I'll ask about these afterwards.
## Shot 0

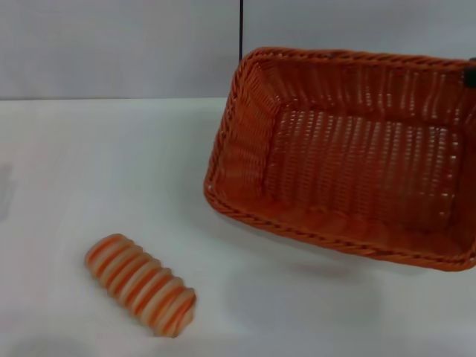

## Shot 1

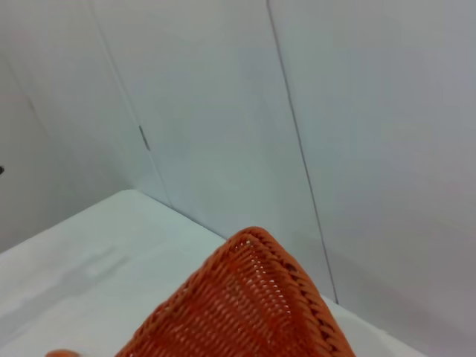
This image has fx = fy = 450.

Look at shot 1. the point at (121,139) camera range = 85.0 cm
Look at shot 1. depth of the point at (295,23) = 35.6 cm
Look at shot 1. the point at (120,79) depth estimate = 71.0 cm
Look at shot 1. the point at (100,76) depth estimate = 77.0 cm
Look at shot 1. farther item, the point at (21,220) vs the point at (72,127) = the point at (21,220)
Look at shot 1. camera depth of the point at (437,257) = 35.3 cm
